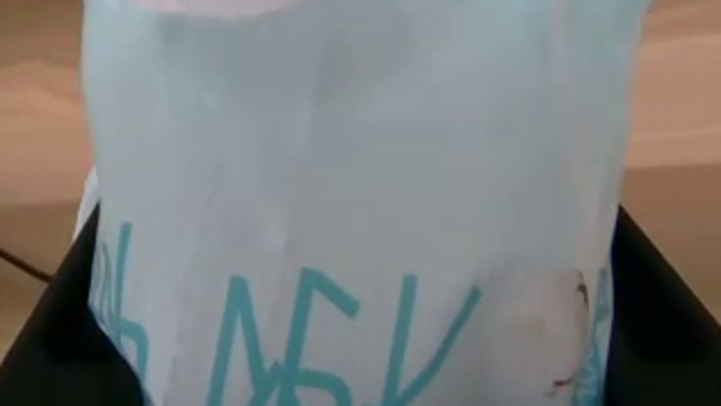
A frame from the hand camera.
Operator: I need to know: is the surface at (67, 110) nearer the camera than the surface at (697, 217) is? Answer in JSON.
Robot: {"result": false}
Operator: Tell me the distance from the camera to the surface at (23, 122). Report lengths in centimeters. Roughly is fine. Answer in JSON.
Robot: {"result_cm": 48}
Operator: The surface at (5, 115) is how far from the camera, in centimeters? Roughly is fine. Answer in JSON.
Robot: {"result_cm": 48}
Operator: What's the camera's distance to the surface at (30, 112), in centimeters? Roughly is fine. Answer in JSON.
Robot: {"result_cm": 48}
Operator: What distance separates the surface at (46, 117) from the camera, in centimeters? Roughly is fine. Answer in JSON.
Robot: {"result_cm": 48}
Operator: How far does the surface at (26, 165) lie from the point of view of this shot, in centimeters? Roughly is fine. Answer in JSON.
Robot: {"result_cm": 50}
